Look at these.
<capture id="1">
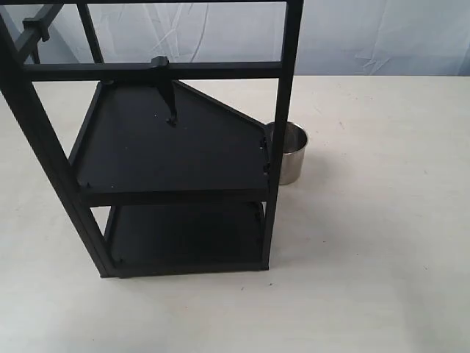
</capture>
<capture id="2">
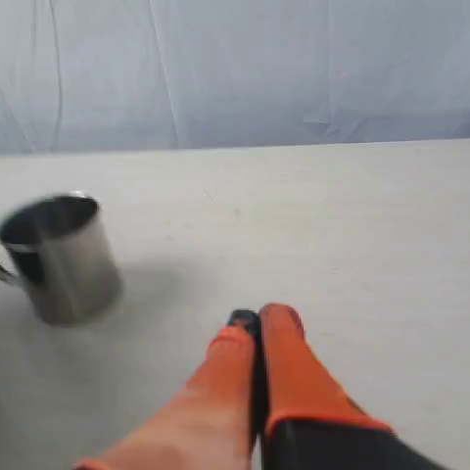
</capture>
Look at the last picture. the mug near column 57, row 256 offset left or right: left 159 mm
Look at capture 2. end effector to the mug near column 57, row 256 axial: 249 mm
